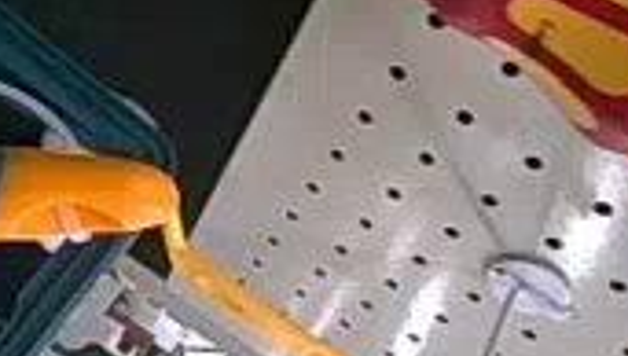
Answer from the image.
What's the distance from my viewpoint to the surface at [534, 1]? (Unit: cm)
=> 15.1 cm
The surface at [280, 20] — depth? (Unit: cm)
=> 32.9 cm
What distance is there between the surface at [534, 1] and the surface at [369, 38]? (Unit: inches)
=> 5.8 in
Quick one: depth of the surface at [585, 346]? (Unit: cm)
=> 36.0 cm
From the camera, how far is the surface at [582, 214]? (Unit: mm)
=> 310 mm
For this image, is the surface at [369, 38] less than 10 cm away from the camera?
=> No
